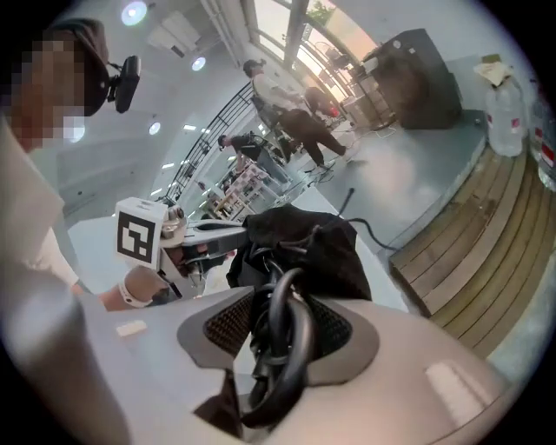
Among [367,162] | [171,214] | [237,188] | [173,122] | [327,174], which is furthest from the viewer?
[173,122]

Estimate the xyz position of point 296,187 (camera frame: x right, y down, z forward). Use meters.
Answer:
(0.313, -0.561, 2.072)

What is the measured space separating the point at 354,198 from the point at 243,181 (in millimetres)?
1492

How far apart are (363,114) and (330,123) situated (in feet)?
8.060

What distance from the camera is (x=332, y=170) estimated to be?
62.16 inches

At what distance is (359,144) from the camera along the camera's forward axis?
1.494 m

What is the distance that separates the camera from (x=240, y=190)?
192.7 cm

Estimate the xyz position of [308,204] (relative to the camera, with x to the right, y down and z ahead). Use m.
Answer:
(0.087, -0.048, 0.357)

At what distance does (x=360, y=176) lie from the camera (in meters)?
1.101

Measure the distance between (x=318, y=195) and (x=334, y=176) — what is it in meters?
1.291

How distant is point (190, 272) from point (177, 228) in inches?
2.83

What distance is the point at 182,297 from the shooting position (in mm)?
167

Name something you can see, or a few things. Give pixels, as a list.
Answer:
- looped black cord (294, 348)

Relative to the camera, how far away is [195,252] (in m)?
0.169

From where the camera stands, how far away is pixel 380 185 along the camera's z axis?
85.3cm

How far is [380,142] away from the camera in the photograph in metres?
1.155

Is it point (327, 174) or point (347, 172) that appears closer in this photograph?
point (347, 172)

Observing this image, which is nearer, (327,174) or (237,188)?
(327,174)
